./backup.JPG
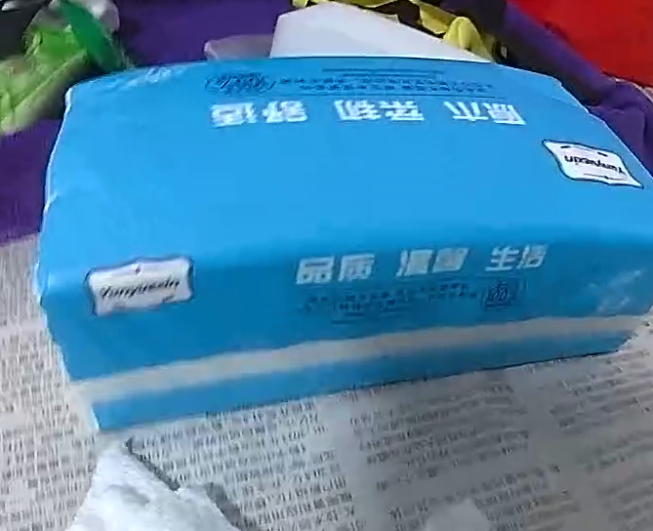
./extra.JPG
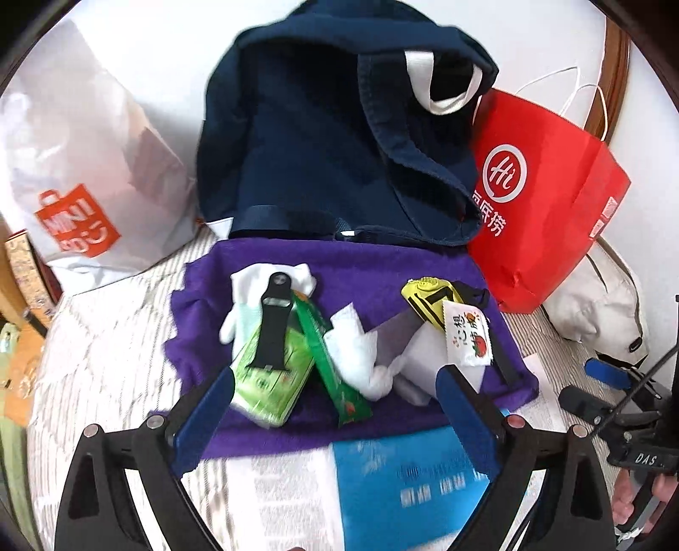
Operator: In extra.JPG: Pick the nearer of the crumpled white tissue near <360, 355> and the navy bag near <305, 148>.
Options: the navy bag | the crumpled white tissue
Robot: the crumpled white tissue
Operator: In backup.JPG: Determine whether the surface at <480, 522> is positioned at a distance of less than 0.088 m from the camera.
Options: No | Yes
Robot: No
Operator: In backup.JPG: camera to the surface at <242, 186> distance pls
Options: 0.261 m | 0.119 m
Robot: 0.119 m
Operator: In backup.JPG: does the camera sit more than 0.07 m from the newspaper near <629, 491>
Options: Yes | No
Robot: Yes
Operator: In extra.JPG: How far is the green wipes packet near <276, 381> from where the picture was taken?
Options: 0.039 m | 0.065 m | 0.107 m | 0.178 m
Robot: 0.178 m
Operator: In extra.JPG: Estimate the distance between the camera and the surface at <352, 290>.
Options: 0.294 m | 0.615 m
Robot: 0.294 m
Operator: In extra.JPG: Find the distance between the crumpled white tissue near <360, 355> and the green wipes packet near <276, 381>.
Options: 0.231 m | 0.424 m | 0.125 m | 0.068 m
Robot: 0.068 m
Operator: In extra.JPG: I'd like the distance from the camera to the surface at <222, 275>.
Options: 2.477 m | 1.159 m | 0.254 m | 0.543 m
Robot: 0.254 m
